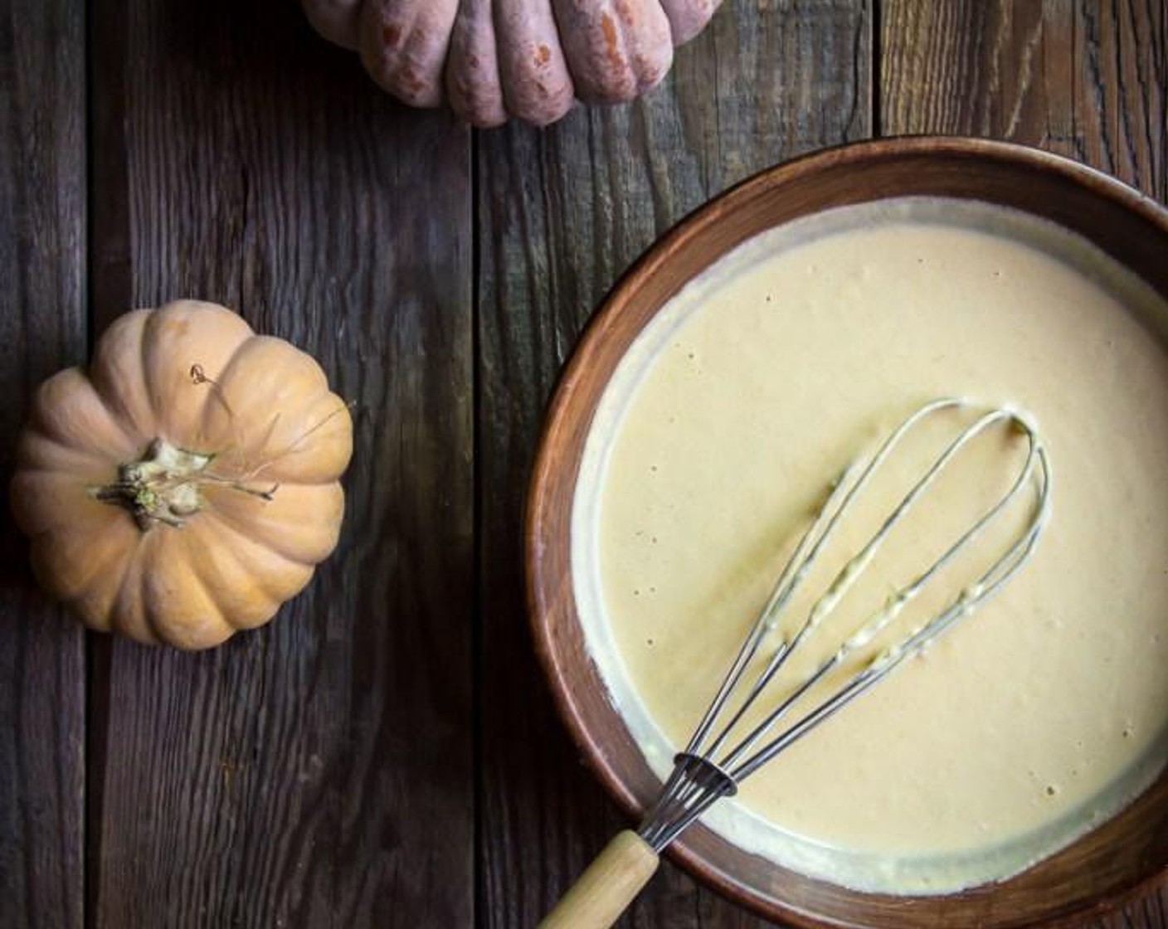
> Any idea how wide the pale orange pumpkin near (182,476) is? [cm] No need to be exact. Write numbers in words.
Ten centimetres.
> Am I right that the pumpkin stem is wider than 6 centimetres?
No.
> how long is the whisk wire loop actually, not in the image
[cm] No need to be exact. Write numbers in words.
Sixteen centimetres.
> How long is it, the pumpkin stem? [cm] No need to be exact. Write numbers in words.
Five centimetres.
> Distance of the pale orange pumpkin near (182,476) from the lens? [cm] No need to be exact. Write numbers in words.
Sixty-four centimetres.
